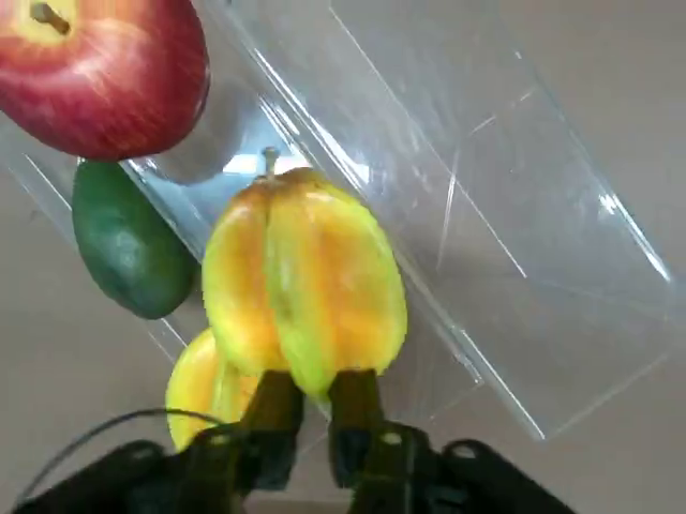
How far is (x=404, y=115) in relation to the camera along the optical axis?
283 millimetres

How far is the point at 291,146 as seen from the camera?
0.29m

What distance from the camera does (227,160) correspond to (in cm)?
28.8

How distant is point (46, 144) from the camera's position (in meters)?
0.15

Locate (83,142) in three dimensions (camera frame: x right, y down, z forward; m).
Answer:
(-0.093, -0.042, 0.145)

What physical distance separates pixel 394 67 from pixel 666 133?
0.19 meters

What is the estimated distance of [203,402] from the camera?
0.740 feet

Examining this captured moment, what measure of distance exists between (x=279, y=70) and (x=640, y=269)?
292mm

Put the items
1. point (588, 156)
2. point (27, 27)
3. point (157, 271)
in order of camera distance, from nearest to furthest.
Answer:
point (27, 27), point (157, 271), point (588, 156)

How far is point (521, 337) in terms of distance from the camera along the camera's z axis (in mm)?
304

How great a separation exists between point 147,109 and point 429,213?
7.75 inches

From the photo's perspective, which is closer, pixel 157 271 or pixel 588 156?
pixel 157 271

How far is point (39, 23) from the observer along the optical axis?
0.13 metres

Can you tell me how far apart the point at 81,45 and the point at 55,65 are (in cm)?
1.1

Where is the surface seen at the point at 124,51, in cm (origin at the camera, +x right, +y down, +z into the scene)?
(-7.2, -6.8, 13.3)

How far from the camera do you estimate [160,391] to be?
31.3 centimetres

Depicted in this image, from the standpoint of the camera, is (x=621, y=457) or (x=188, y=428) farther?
(x=621, y=457)
